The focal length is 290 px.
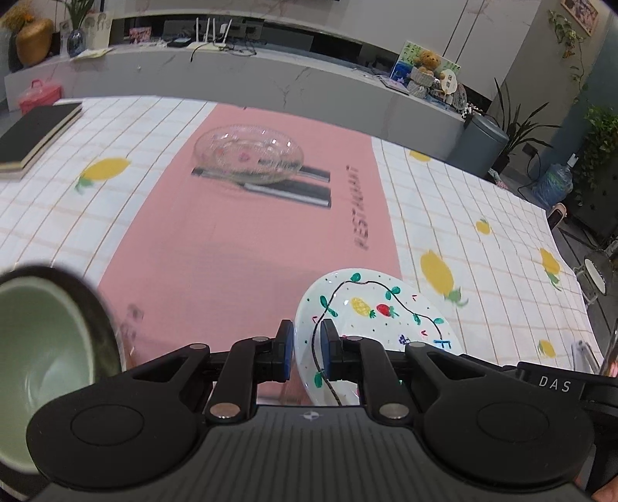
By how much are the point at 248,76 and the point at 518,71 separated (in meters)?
1.74

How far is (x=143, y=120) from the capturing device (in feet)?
1.26

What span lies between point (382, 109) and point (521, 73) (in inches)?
44.61

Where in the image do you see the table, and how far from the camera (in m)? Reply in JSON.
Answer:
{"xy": [483, 201], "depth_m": 0.498}

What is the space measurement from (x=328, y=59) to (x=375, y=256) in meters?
1.55

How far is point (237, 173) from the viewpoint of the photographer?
34.0 cm

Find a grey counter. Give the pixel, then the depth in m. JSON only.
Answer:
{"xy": [270, 77], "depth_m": 1.227}

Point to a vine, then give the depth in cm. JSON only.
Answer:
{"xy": [391, 293], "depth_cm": 21.3}

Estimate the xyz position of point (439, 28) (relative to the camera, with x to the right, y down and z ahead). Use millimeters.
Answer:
(748, -1326, 1137)

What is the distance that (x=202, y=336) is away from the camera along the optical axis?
0.21 meters

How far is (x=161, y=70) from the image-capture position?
1113mm

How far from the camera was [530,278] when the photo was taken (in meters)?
0.39

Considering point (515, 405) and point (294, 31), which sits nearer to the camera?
point (515, 405)

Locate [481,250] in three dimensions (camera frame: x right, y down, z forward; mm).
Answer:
(260, -11, 383)

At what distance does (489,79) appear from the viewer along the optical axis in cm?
133.7

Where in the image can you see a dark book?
(37,133)

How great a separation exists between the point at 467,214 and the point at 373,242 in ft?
0.75

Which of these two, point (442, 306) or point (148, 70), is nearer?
point (442, 306)

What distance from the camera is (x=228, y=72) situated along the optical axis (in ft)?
3.87

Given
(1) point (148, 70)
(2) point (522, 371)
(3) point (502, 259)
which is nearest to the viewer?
(2) point (522, 371)

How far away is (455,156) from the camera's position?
1458 mm
